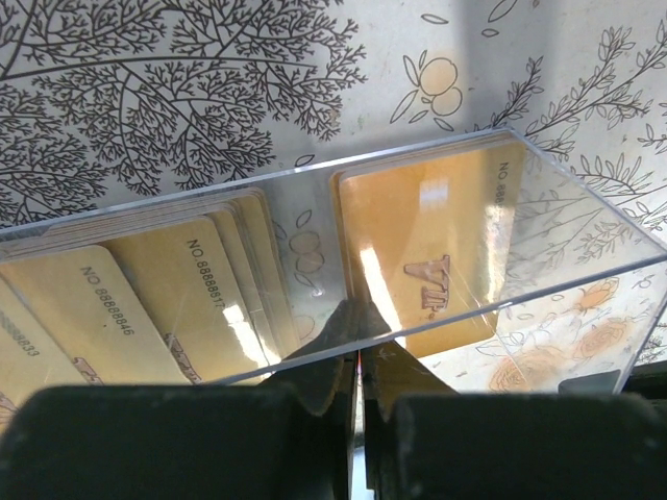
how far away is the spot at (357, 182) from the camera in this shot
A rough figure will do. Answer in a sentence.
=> The camera sees the spot at (357, 182) at a depth of 127 millimetres.
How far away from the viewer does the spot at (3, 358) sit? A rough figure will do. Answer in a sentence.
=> Relative to the camera, the spot at (3, 358) sits at a depth of 124 millimetres.
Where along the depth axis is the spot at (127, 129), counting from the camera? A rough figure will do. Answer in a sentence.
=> In camera coordinates, the spot at (127, 129) has a depth of 107 millimetres.
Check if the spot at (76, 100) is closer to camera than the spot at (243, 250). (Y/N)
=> Y
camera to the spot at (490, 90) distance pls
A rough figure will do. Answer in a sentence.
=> Along the camera's viewing axis, the spot at (490, 90) is 118 millimetres out.
